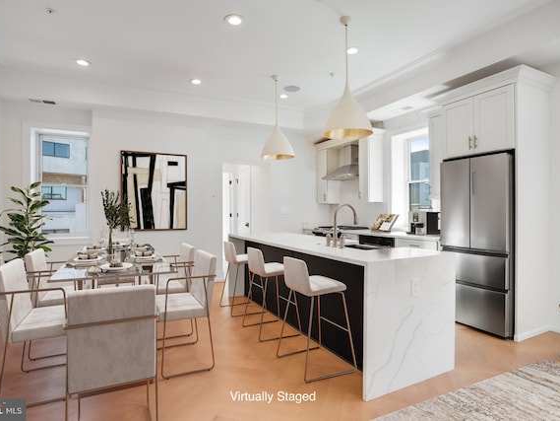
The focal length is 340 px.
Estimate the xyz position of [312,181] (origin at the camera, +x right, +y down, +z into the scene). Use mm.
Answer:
(640, -564, 6742)

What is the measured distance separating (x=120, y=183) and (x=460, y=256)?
180 inches

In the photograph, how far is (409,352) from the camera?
7.98 ft

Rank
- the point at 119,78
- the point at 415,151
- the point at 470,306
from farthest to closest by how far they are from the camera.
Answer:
the point at 415,151 > the point at 119,78 > the point at 470,306

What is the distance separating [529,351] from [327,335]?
180 cm

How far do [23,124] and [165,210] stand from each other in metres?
2.20

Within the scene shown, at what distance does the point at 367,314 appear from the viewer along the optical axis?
2232mm

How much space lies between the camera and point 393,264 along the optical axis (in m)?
2.35

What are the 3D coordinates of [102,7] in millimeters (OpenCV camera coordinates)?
(-1535, -1755, 2908)

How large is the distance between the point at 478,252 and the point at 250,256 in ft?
7.65

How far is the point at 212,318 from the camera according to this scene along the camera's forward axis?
385 cm

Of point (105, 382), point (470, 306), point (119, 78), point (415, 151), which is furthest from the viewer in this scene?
point (415, 151)

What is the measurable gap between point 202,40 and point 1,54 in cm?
241

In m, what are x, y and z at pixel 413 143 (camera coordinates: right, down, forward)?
(2.12, -1.06, 5.43)

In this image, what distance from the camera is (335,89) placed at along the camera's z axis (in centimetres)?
500

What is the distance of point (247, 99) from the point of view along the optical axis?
542 centimetres

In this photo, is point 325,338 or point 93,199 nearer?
point 325,338

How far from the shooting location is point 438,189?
4362 millimetres

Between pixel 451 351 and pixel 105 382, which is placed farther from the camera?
pixel 451 351

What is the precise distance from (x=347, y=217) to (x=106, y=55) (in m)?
4.60

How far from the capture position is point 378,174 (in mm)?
5607

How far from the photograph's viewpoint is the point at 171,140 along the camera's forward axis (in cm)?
532

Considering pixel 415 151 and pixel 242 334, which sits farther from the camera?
pixel 415 151
